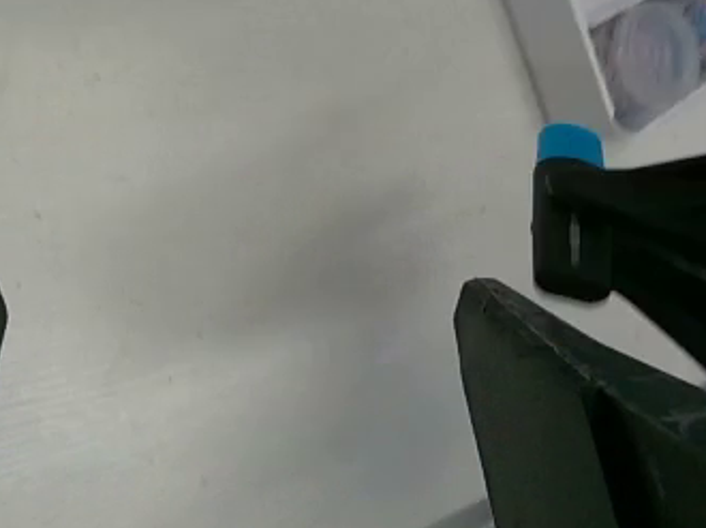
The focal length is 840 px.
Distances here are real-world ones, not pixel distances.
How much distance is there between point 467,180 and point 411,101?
0.184 ft

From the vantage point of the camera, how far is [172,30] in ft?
1.183

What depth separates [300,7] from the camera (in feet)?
1.315

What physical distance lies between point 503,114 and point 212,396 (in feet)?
0.767

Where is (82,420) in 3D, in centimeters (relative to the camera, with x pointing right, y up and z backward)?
(-11.1, -6.4, -34.0)

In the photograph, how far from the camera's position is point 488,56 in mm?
478

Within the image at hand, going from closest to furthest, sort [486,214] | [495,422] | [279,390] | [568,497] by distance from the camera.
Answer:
[568,497], [495,422], [279,390], [486,214]

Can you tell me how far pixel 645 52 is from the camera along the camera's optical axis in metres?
0.481

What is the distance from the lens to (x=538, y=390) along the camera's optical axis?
0.367ft

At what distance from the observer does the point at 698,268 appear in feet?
0.926

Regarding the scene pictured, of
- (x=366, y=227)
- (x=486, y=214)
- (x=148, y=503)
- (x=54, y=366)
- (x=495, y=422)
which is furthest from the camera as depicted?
(x=486, y=214)

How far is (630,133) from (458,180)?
10.3 cm

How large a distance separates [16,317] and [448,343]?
0.231 meters

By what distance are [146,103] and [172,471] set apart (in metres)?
0.160

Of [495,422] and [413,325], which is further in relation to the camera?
[413,325]

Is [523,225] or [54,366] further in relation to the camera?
[523,225]

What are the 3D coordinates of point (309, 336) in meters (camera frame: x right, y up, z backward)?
(-0.022, -0.034, -0.408)

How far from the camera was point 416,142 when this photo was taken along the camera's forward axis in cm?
44.6

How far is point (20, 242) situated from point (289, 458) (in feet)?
0.535

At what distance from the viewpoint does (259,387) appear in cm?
39.1

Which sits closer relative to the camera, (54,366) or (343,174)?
(54,366)

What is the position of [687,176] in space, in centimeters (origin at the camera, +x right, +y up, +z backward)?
(11.5, 3.1, -30.4)

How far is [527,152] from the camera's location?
0.497 meters
